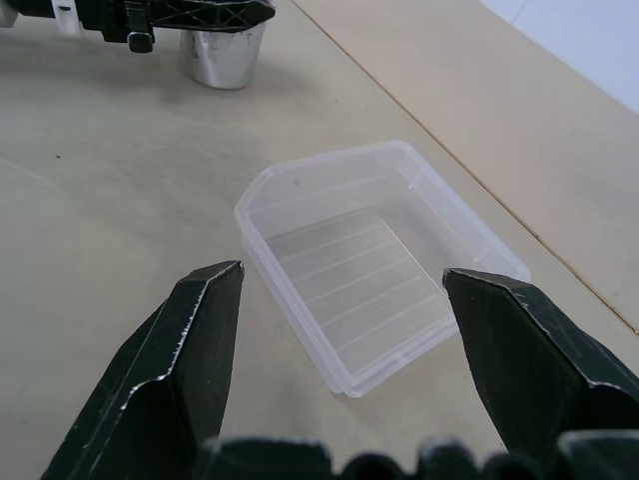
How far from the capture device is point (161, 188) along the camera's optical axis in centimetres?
20.3

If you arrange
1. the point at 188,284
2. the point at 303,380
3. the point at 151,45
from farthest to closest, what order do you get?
1. the point at 151,45
2. the point at 303,380
3. the point at 188,284

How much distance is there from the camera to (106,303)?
155mm

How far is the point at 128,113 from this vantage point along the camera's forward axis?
0.231 m

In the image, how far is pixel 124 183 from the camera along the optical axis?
19.7 cm

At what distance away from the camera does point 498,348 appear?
0.253ft

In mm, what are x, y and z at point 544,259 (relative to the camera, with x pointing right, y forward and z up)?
(156, 265, -13)

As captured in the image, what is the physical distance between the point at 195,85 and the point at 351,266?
16.8 cm

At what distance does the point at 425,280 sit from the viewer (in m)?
0.224

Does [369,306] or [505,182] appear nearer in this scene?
[369,306]

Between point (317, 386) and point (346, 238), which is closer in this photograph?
point (317, 386)

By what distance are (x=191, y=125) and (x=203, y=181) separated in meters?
0.049

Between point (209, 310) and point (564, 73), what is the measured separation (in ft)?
2.098

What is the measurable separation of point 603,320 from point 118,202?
28.9cm

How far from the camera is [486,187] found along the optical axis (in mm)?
301

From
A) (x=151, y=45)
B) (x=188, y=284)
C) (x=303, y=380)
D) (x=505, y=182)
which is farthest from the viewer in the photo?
(x=505, y=182)

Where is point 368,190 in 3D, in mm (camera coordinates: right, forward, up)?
(34, 241, 30)

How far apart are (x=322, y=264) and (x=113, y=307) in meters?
0.100

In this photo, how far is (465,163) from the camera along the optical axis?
31.3cm

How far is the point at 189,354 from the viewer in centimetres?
6.3

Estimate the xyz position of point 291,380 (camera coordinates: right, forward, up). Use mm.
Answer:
(-9, 158, -57)

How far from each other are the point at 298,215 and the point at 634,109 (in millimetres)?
543

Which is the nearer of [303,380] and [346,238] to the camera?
[303,380]
